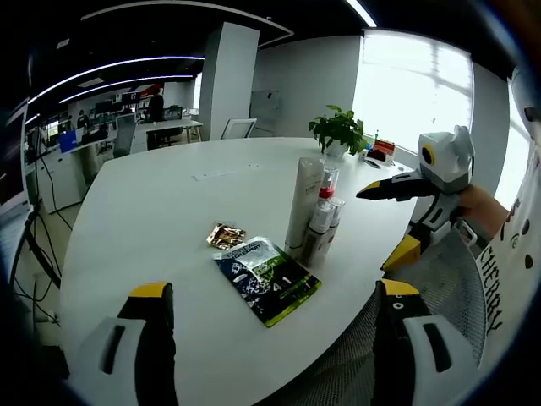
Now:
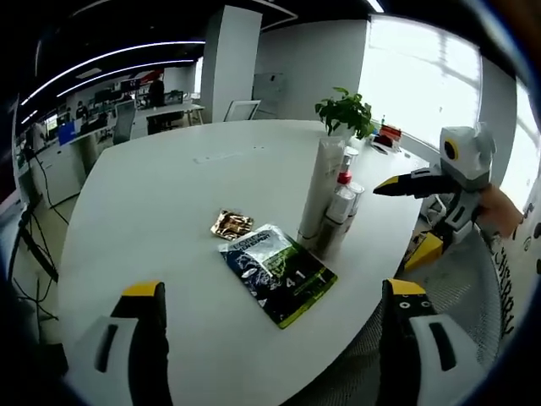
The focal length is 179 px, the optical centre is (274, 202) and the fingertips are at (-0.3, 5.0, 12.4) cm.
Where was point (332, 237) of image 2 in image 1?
[315, 246]
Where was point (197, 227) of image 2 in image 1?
[193, 239]
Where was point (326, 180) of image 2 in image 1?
[307, 196]
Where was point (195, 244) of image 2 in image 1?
[192, 254]
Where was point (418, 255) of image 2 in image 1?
[396, 256]
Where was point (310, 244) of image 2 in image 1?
[296, 253]
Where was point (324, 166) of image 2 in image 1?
[304, 183]
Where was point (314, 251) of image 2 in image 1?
[300, 260]
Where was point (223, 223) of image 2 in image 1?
[218, 234]
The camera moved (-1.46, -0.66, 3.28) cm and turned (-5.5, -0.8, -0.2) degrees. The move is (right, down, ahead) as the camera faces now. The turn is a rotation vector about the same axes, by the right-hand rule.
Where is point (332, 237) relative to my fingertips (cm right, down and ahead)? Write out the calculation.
In image 1: (315, 246)
Lens distortion: too large to triangulate
Depth ≈ 24.5 cm
Right of the camera ≈ 8.4 cm
Down from the camera ≈ 5.0 cm
Offset = (right, down, depth) - fingertips = (8.4, 5.0, 24.5) - (-0.3, 5.0, 12.4) = (8.7, 0.0, 12.1) cm
Is that point where the fingertips would close? no
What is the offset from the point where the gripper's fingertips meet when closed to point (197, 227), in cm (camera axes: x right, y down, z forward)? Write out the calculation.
In image 1: (193, 239)
Lens distortion: small
With the camera's turn undone = (193, 239) rotated by (5.5, 0.8, 0.2) degrees = (197, 221)
Parallax in y = 221 - 227 = -6 px, too small to triangulate
Depth ≈ 30.4 cm
Right of the camera ≈ -14.1 cm
Down from the camera ≈ 4.6 cm
Offset = (right, down, depth) - fingertips = (-14.1, 4.6, 30.4) - (-0.3, 5.0, 12.4) = (-13.8, -0.4, 18.0) cm
Is that point where the fingertips would close? no
